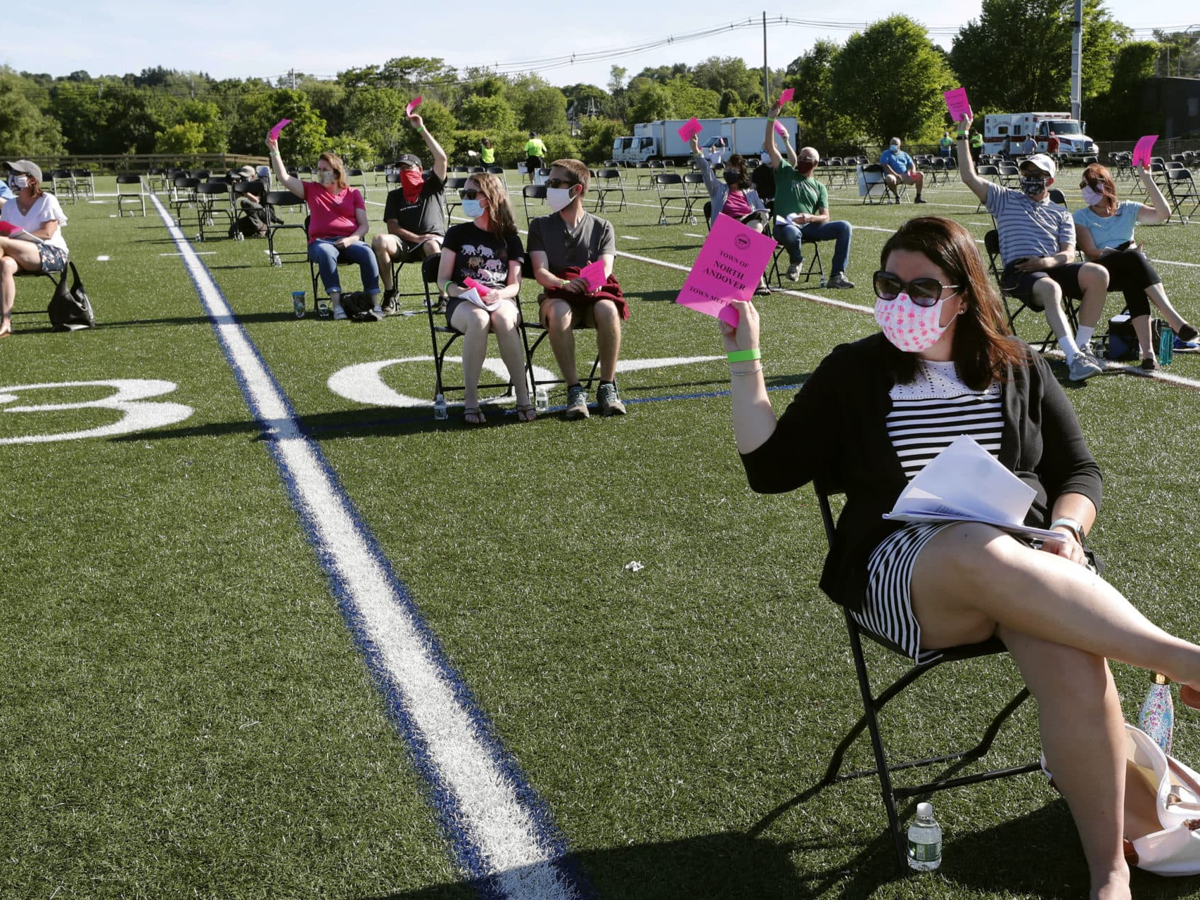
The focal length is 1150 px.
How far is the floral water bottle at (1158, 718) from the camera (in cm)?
279.7
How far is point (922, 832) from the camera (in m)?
2.660
